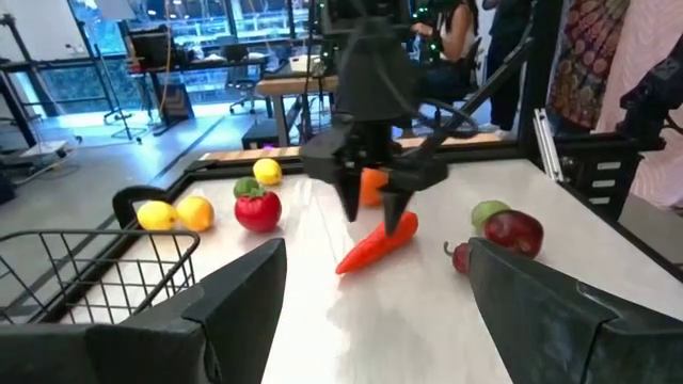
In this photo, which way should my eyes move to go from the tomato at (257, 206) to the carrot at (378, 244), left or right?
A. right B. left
A
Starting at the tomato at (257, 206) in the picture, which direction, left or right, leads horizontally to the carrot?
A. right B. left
A
